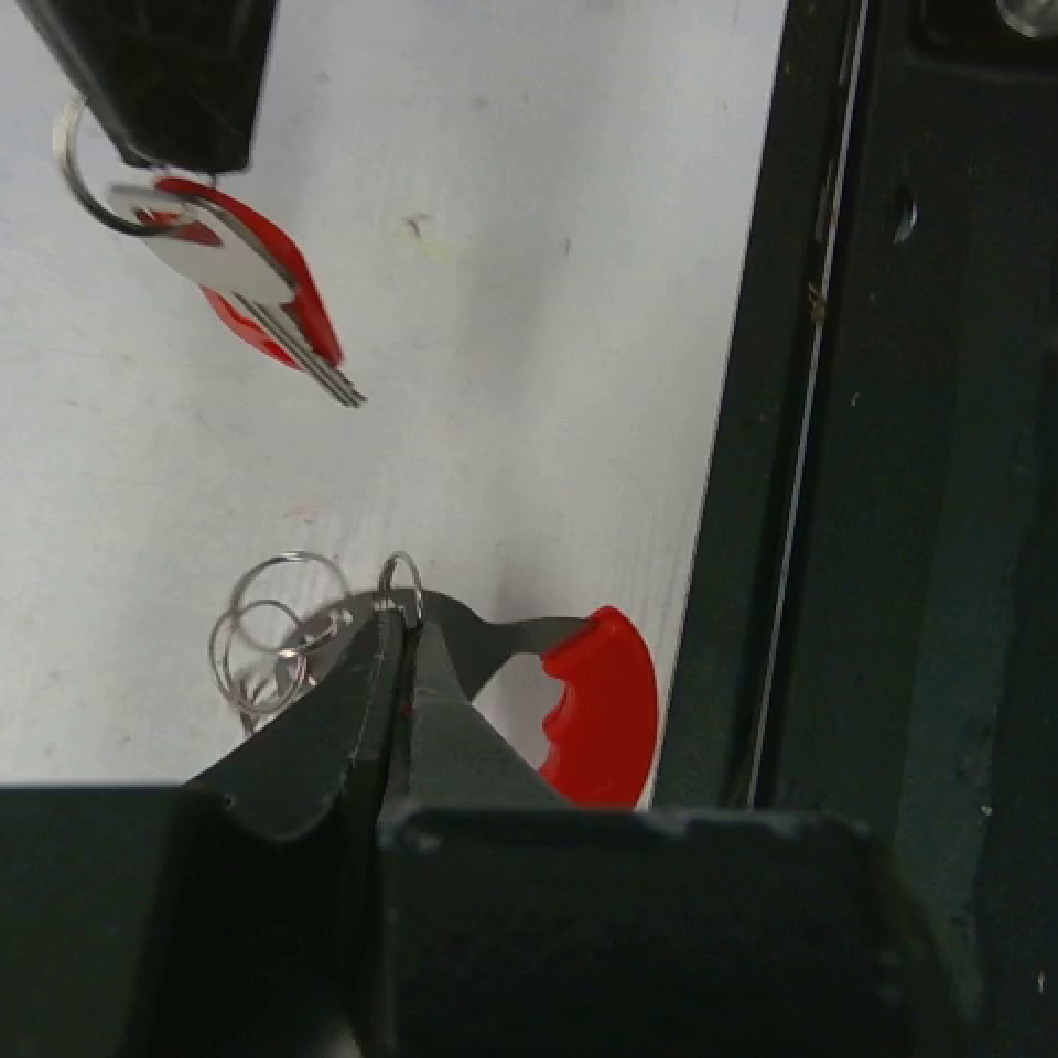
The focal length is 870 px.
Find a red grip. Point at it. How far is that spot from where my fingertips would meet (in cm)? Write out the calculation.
Where the fingertips would meet: at (402, 638), depth ≈ 14.9 cm
Red grip: at (600, 728), depth ≈ 19.8 cm
Ahead = object depth − fingertip depth = 19.8 − 14.9 = 4.9 cm
Right of the fingertips ≈ 4.3 cm
Down from the fingertips ≈ 2.6 cm
Total distance = √(ahead² + right² + down²) = √(4.9² + 4.3² + 2.6²) = 7.0 cm
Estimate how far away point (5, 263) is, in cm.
29.3
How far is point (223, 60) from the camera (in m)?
0.083
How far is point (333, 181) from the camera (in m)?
0.287
